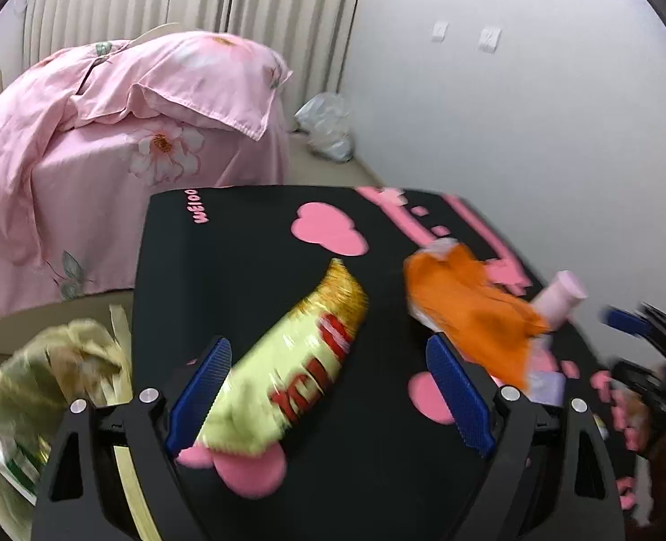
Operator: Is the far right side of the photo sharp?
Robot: No, the objects at the far right look blurred.
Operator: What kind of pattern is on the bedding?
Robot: Floral
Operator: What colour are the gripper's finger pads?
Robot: The finger pads are dark blue.
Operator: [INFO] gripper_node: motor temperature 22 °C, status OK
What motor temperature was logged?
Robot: 22 °C
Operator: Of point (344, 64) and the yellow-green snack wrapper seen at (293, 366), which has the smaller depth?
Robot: the yellow-green snack wrapper seen at (293, 366)
